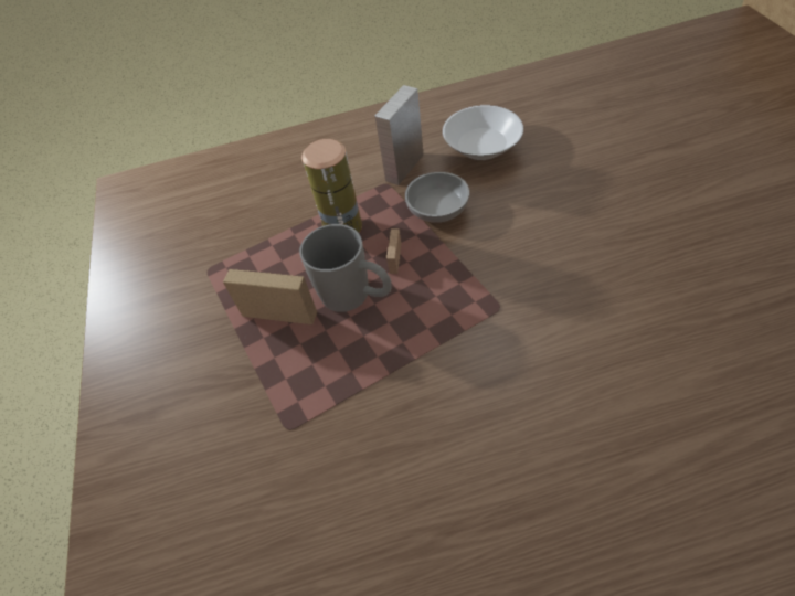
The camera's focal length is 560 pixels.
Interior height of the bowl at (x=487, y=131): 1in
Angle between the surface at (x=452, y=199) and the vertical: 89°
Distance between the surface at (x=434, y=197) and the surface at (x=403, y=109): 5in
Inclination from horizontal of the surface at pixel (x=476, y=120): 48°
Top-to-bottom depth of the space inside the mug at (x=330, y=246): 3in
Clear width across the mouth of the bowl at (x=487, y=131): 4in
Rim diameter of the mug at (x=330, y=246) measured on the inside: 3in
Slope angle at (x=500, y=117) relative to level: 51°
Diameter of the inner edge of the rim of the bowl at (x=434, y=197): 3in
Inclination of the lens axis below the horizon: 52°
